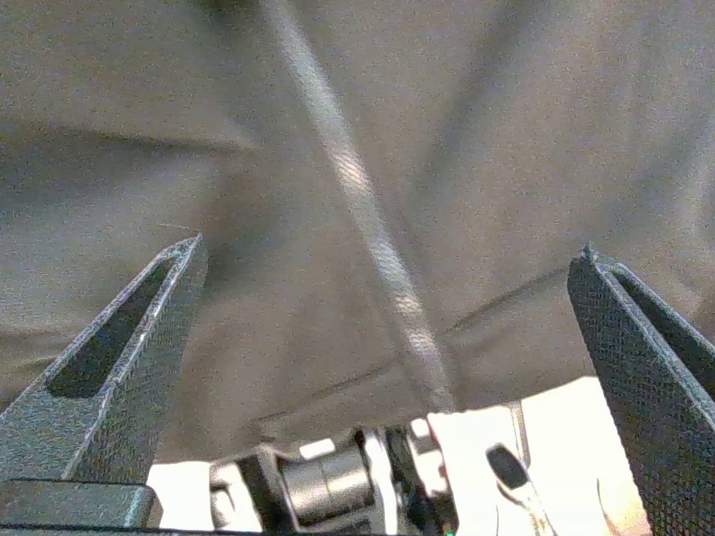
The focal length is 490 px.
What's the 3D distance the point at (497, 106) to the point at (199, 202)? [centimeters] 13.6 cm
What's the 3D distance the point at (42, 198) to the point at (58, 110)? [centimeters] 3.4 cm
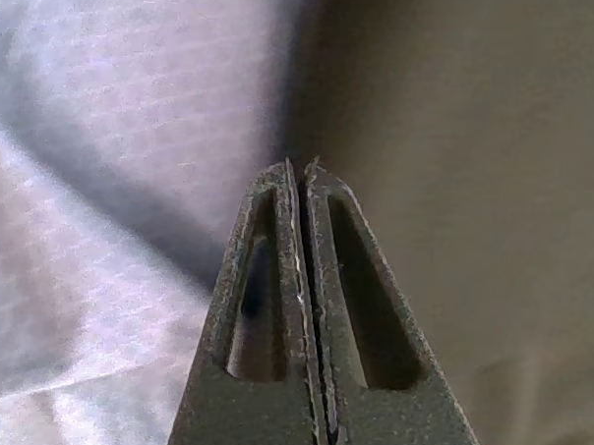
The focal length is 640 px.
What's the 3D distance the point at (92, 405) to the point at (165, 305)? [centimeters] 4.6 cm
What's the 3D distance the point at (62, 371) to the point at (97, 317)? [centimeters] 2.2 cm
